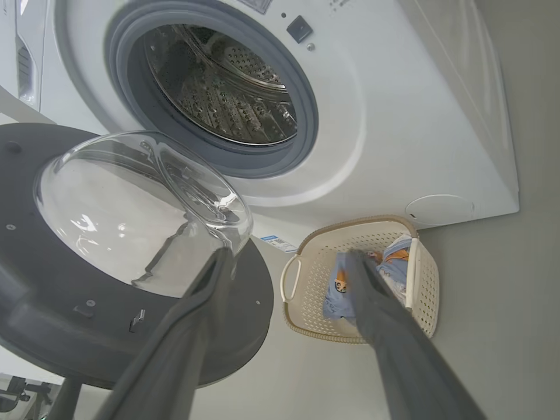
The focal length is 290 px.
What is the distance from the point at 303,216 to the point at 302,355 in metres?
0.348

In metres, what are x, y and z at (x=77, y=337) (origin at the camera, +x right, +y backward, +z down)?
(-0.170, -0.228, 0.107)

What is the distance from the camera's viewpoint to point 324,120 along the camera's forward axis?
431mm

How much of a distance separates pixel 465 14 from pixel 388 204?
0.332 meters

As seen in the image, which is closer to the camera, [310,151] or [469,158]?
[469,158]

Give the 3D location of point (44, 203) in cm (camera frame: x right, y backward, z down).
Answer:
(-24.6, -29.5, -0.7)

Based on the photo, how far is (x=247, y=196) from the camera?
669 mm

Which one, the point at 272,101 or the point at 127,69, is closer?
the point at 127,69

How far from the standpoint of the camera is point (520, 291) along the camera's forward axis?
42.6cm

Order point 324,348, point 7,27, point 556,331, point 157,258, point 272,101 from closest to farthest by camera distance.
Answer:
point 157,258
point 556,331
point 7,27
point 324,348
point 272,101

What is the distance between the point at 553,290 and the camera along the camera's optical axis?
39.6cm

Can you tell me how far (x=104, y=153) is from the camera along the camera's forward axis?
1.184ft

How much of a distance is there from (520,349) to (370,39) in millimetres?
462

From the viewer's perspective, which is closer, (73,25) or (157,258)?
(157,258)

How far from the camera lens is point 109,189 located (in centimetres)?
33.4

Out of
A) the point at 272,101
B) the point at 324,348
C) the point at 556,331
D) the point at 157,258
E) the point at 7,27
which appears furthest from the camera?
the point at 272,101

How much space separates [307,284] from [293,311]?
0.078 m

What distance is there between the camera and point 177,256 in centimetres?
34.4

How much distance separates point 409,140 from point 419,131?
0.018 meters

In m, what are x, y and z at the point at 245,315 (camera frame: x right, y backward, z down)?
(-0.045, -0.364, 0.138)

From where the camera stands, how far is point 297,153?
0.506 metres

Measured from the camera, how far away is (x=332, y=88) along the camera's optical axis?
15.07 inches

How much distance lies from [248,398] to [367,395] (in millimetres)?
376
